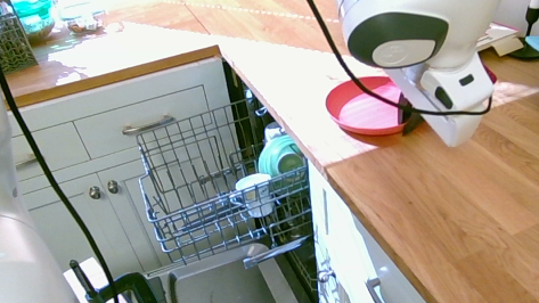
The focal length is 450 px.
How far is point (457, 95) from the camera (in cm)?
56.1
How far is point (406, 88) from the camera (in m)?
0.672
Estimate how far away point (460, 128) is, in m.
0.590
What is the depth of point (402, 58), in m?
0.509
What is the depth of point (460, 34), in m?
0.503
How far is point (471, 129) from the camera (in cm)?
60.5
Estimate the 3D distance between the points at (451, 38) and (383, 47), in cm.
8.5
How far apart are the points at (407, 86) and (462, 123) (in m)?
0.117
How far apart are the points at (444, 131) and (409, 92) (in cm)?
8.3
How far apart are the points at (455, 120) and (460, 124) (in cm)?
1.0
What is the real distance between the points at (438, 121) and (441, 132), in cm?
1.8
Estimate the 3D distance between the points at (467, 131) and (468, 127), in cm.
1.0
